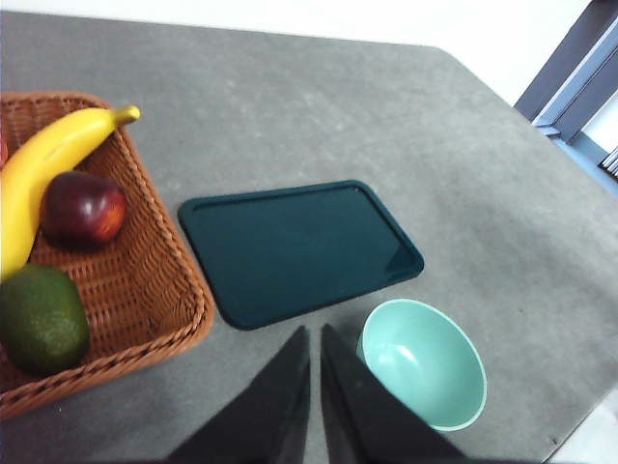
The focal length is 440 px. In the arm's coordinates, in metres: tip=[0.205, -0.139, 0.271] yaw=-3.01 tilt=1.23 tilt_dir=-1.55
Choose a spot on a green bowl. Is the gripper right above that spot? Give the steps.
Green bowl: at (423, 362)
Going straight down, the gripper lands: below the image
Error right in the image ≈ 0.185 m
Error up in the image ≈ 0.170 m
Image right, in the arm's axes = (cos(yaw), sin(yaw)) = (cos(-3.01), sin(-3.01)) = (-0.991, -0.131)
Image up, in the arm's axes = (-sin(yaw), cos(yaw)) = (0.131, -0.991)
Move = error right · image right + error up · image up = 0.185 · (-0.991, -0.131) + 0.170 · (0.131, -0.991) = (-0.161, -0.193) m
Target = tip + move = (0.205, -0.139) + (-0.161, -0.193) = (0.044, -0.332) m
Distance to move = √((-0.161)² + (-0.193)²) = 0.251 m
Lined up (within 0.02 m)? 0.251 ≥ 0.02, so no
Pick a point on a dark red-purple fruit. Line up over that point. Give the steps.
Dark red-purple fruit: at (84, 208)
Going straight down, the gripper lands: below the image
Error right in the image ≈ -0.141 m
Error up in the image ≈ 0.201 m
Image right, in the arm's axes = (cos(yaw), sin(yaw)) = (cos(-3.01), sin(-3.01)) = (-0.991, -0.131)
Image up, in the arm's axes = (-sin(yaw), cos(yaw)) = (0.131, -0.991)
Move = error right · image right + error up · image up = -0.141 · (-0.991, -0.131) + 0.201 · (0.131, -0.991) = (0.166, -0.181) m
Target = tip + move = (0.205, -0.139) + (0.166, -0.181) = (0.371, -0.320) m
Distance to move = √(0.166² + (-0.181)²) = 0.246 m
Lined up before moving (within 0.02 m)? 0.246 ≥ 0.02, so no
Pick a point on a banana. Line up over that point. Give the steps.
Banana: at (49, 169)
Going straight down, the gripper lands: below the image
Error right in the image ≈ -0.186 m
Error up in the image ≈ 0.244 m
Image right, in the arm's axes = (cos(yaw), sin(yaw)) = (cos(-3.01), sin(-3.01)) = (-0.991, -0.131)
Image up, in the arm's axes = (-sin(yaw), cos(yaw)) = (0.131, -0.991)
Move = error right · image right + error up · image up = -0.186 · (-0.991, -0.131) + 0.244 · (0.131, -0.991) = (0.216, -0.217) m
Target = tip + move = (0.205, -0.139) + (0.216, -0.217) = (0.421, -0.356) m
Distance to move = √(0.216² + (-0.217)²) = 0.306 m
Lined up before moving (within 0.02 m)? 0.306 ≥ 0.02, so no
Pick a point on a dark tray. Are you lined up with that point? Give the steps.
Dark tray: at (298, 247)
Going straight down, the gripper lands: below the image
Error right in the image ≈ 0.051 m
Error up in the image ≈ 0.284 m
Image right, in the arm's axes = (cos(yaw), sin(yaw)) = (cos(-3.01), sin(-3.01)) = (-0.991, -0.131)
Image up, in the arm's axes = (-sin(yaw), cos(yaw)) = (0.131, -0.991)
Move = error right · image right + error up · image up = 0.051 · (-0.991, -0.131) + 0.284 · (0.131, -0.991) = (-0.013, -0.288) m
Target = tip + move = (0.205, -0.139) + (-0.013, -0.288) = (0.192, -0.427) m
Distance to move = √((-0.013)² + (-0.288)²) = 0.288 m
Lined up (within 0.02 m)? 0.288 ≥ 0.02, so no
